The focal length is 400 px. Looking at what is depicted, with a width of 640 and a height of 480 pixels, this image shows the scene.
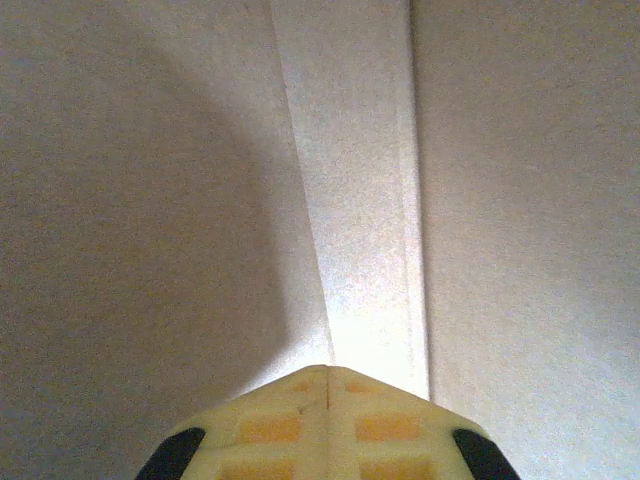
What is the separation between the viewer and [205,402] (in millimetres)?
98

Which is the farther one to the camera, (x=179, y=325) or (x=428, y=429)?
(x=179, y=325)

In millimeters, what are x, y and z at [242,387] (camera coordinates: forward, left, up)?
(102, 20, -38)

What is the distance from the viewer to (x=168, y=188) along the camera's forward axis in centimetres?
7.8

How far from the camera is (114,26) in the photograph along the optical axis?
0.06 metres

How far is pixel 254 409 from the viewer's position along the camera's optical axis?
0.235 ft

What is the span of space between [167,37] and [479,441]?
85 millimetres

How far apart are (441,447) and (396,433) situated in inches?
0.49

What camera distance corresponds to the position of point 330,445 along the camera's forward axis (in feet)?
0.20

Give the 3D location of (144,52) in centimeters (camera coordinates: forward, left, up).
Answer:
(6.8, 3.0, 3.3)

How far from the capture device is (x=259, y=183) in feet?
0.30

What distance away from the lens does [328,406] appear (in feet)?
0.23

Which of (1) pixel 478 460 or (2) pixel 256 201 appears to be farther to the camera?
(2) pixel 256 201

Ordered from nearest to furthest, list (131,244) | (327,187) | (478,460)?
(478,460)
(131,244)
(327,187)

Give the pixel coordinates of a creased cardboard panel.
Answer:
(360, 200)

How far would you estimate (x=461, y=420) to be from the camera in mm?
67

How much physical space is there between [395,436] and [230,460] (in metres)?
0.03

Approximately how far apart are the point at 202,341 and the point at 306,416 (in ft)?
0.11
